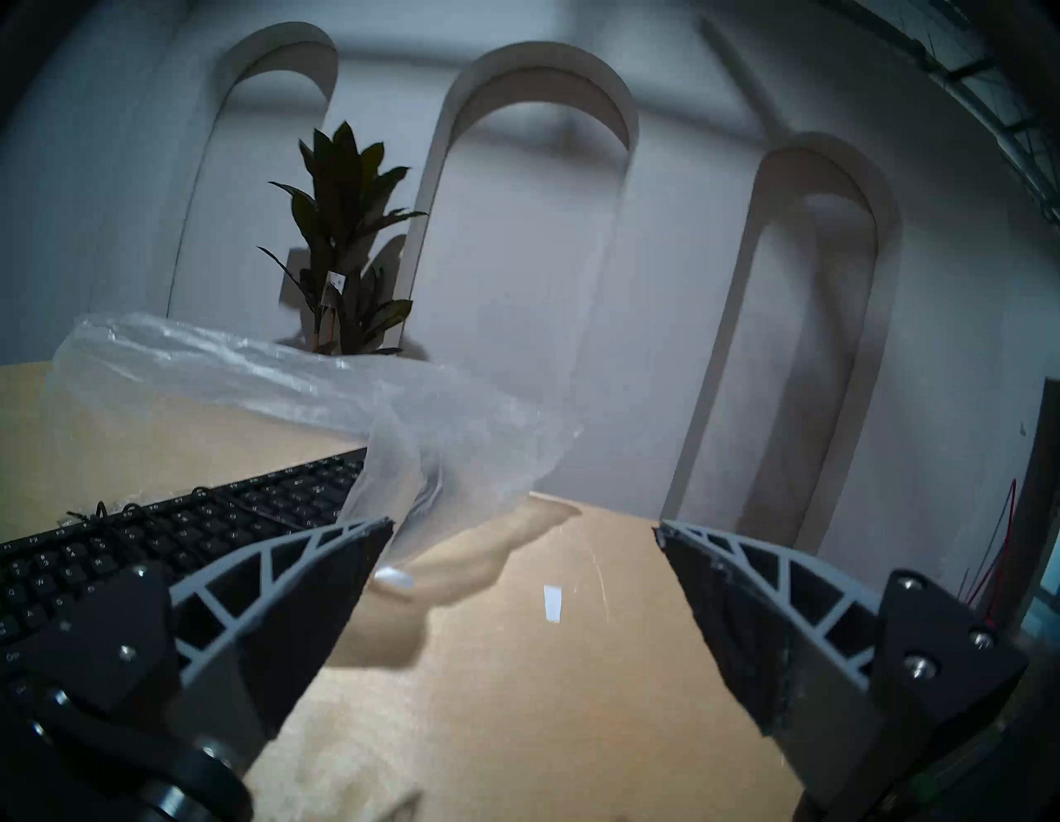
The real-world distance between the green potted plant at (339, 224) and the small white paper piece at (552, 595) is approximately 145.8 centimeters.
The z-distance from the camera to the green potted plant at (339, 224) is 134.1 centimeters.
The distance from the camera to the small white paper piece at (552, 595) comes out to 32.2 centimeters.
